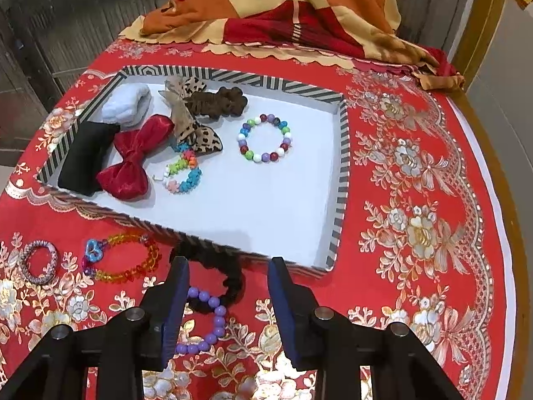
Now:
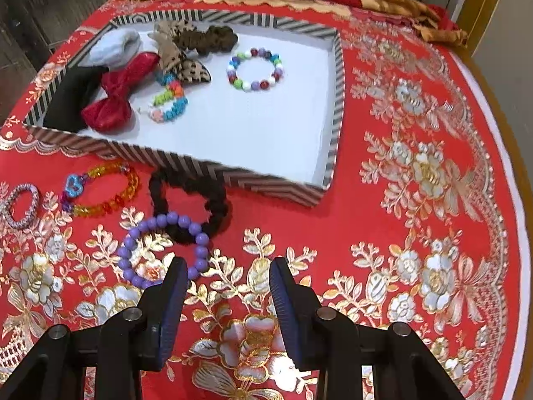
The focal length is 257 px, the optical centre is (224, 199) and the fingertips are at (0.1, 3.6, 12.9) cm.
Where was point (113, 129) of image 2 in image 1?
[130, 197]
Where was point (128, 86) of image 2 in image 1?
[143, 151]
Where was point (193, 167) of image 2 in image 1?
[211, 246]
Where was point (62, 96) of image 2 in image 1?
[76, 156]
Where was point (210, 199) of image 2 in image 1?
[227, 277]
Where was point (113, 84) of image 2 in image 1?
[128, 148]
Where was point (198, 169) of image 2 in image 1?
[216, 248]
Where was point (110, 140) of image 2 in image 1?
[132, 217]
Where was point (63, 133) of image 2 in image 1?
[81, 199]
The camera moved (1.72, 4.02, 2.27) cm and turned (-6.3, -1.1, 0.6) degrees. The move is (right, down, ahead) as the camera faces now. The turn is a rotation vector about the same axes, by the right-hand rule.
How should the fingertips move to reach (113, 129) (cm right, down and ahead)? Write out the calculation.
Same point in image 1: (130, 197)
Lens distortion: too large to triangulate
Depth by eye: about 22.3 cm
Right of the camera: about -10.6 cm
Down from the camera: about -6.7 cm
Offset = (right, down, depth) - fingertips = (-10.6, -6.7, 22.3) - (0.1, 3.6, 12.9) = (-10.7, -10.3, 9.4) cm
Would closing now pinch that exact spot? no
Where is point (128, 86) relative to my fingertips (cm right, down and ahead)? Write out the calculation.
Same point in image 1: (143, 151)
Lens distortion: too large to triangulate
Depth by eye: about 24.0 cm
Right of the camera: about -10.1 cm
Down from the camera: about -12.0 cm
Offset = (right, down, depth) - fingertips = (-10.1, -12.0, 24.0) - (0.1, 3.6, 12.9) = (-10.2, -15.6, 11.1) cm
Would closing now pinch that exact spot? no
